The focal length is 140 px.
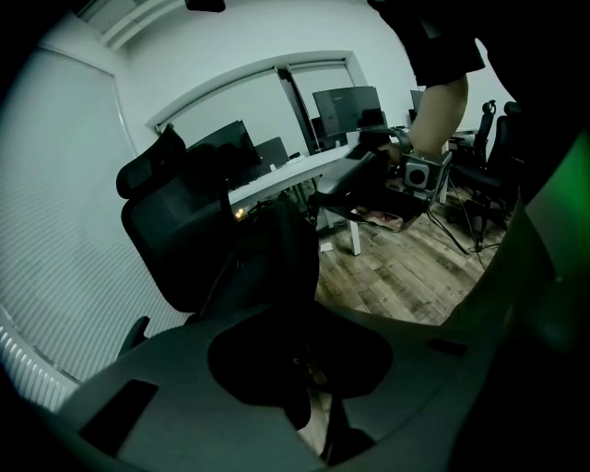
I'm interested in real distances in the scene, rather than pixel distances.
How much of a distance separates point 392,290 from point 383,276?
0.130 metres

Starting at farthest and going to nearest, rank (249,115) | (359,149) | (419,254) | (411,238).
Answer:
(249,115) > (411,238) > (419,254) > (359,149)

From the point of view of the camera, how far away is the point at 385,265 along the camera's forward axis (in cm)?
91.4

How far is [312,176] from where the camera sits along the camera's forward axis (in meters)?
0.726

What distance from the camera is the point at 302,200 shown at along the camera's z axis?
189.9 centimetres

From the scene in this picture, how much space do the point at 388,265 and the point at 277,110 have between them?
1.737 m

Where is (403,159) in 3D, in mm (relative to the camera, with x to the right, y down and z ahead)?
(122, -82, 122)

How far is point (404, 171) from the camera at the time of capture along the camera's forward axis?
0.409 feet

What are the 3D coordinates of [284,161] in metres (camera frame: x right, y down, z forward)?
(-0.092, -0.648, 1.191)

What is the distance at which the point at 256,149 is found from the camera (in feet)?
3.580

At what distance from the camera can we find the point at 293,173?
69.7 centimetres

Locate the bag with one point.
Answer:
(277,259)

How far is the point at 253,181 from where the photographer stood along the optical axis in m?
1.101

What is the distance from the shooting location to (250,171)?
1.111 m

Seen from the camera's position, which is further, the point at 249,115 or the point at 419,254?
the point at 249,115

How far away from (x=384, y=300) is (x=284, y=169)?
1.142 meters

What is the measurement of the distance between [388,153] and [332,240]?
131.7 centimetres

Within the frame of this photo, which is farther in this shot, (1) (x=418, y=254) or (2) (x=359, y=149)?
(1) (x=418, y=254)
